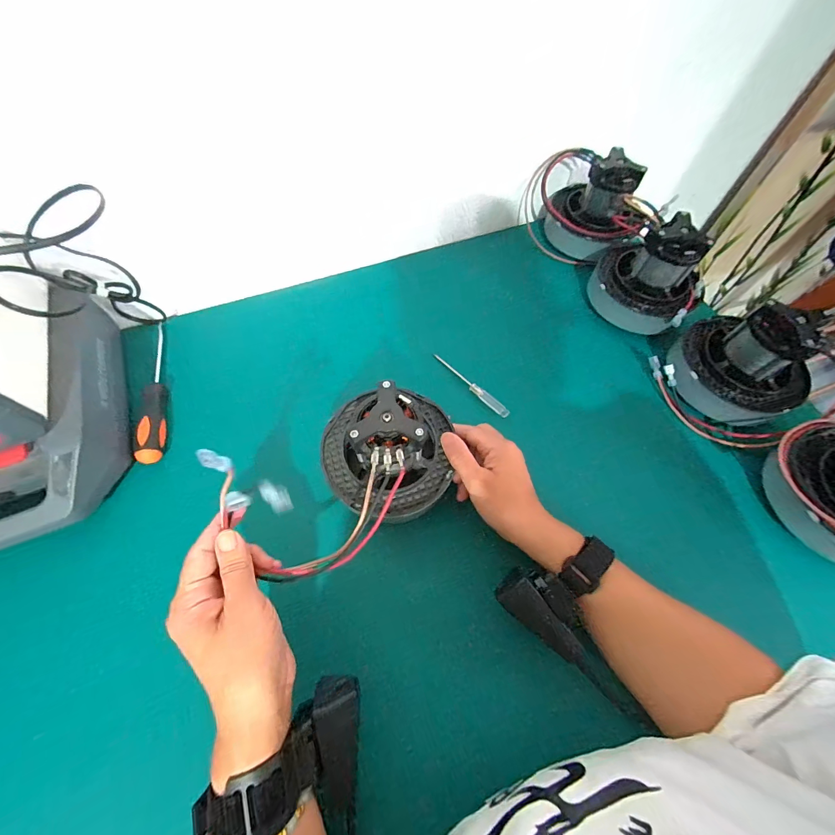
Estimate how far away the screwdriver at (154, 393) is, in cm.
40.1
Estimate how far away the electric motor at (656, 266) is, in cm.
44.0
